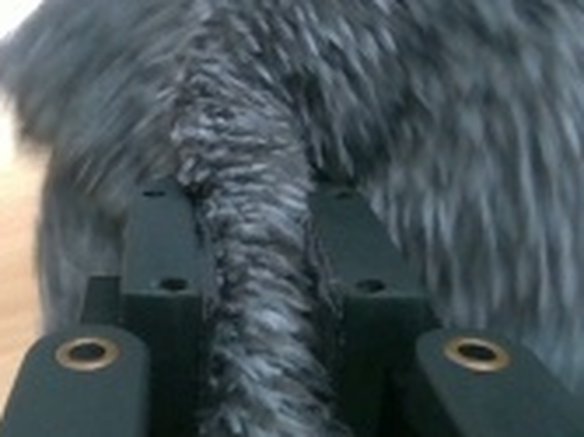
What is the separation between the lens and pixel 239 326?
0.090 m

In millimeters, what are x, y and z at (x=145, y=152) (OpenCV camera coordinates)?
(-24, -11, 121)

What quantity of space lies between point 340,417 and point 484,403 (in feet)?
0.069

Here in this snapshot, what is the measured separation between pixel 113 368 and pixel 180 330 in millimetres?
12

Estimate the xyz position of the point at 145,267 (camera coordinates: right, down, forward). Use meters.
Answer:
(-0.017, 0.006, 0.087)

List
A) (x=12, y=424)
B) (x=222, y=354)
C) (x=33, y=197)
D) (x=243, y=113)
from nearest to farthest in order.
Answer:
(x=12, y=424), (x=222, y=354), (x=243, y=113), (x=33, y=197)

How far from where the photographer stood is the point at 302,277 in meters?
0.096

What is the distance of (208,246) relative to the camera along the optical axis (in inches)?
3.86

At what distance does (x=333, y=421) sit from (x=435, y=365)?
0.64 inches

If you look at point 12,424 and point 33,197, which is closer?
point 12,424

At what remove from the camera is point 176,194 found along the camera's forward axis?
0.344ft

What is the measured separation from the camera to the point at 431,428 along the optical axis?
7.3 cm

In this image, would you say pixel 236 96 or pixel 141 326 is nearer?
pixel 141 326

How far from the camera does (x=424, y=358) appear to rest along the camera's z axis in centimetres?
7.8

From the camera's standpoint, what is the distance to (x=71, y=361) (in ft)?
0.241

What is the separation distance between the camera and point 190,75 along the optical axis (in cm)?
12.0

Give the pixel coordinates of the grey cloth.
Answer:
(505, 96)
